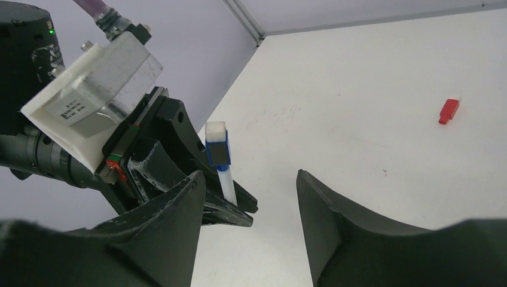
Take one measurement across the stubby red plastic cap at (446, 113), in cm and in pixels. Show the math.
Actual span ≈ 3.5 cm
Edges: (442, 123), (454, 99)
Span in the image = √((454 − 442)² + (123 − 99)²) = 27 px
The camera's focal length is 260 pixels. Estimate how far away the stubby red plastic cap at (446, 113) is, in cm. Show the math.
Distance from the camera = focal length × actual span / span in the image = 260 × 3.5 / 27 = 33.7 cm
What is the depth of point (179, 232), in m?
0.096
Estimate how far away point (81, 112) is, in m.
0.112
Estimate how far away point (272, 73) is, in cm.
63.4
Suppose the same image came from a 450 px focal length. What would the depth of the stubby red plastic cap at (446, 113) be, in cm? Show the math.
Distance from the camera = focal length × actual span / span in the image = 450 × 3.5 / 27 = 58.3 cm
